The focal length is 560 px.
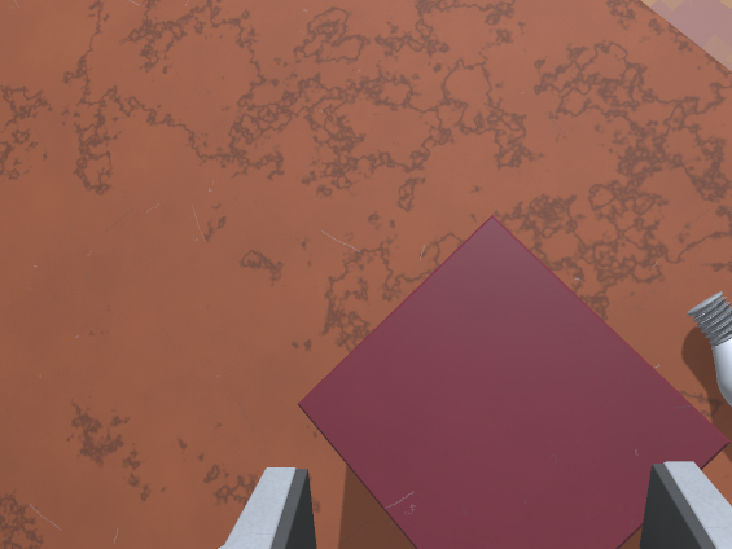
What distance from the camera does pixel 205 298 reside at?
254mm

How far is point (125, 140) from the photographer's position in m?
0.281

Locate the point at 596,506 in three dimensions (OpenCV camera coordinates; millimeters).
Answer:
(62, 63, 144)

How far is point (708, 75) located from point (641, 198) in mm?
57

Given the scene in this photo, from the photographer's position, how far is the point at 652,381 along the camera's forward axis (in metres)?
0.145

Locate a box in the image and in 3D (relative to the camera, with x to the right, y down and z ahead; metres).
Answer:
(505, 422), at (0.040, 0.042, 0.154)

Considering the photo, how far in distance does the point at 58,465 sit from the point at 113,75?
0.608ft

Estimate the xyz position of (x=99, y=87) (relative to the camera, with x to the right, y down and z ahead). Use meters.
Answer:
(-0.130, -0.092, 0.291)

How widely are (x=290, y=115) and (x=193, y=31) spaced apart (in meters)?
0.071

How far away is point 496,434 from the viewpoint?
0.154 m

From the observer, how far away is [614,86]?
0.218 metres

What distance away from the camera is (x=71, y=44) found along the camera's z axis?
0.986ft

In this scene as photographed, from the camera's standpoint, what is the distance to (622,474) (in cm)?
14.3

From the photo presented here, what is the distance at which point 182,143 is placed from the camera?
27.2cm

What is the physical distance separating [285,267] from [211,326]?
4.2 centimetres
